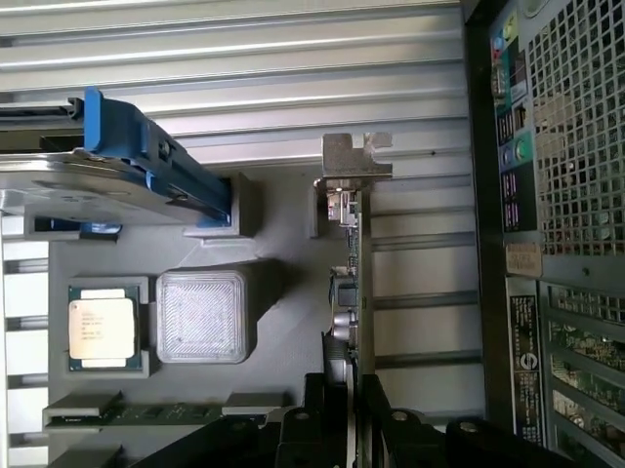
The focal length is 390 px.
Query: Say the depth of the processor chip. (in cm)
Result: 23.7 centimeters
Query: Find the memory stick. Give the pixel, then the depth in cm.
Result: (147, 414), 23.3 centimeters
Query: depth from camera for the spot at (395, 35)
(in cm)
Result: 25.6 centimeters
